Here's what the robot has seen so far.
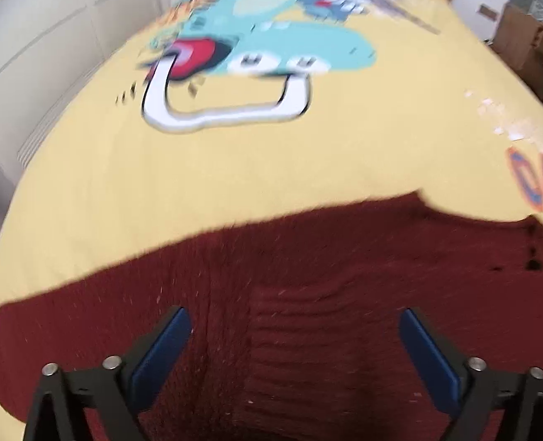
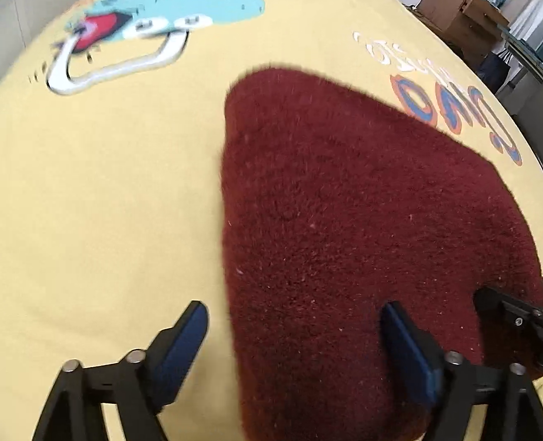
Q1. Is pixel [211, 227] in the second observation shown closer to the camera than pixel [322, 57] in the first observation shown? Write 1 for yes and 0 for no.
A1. 1

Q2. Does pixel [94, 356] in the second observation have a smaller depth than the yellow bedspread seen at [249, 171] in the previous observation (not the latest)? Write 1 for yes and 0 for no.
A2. 1

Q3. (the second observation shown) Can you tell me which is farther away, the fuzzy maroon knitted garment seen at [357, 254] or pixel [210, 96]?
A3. pixel [210, 96]

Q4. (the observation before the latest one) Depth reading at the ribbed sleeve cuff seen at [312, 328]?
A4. 15.3 cm

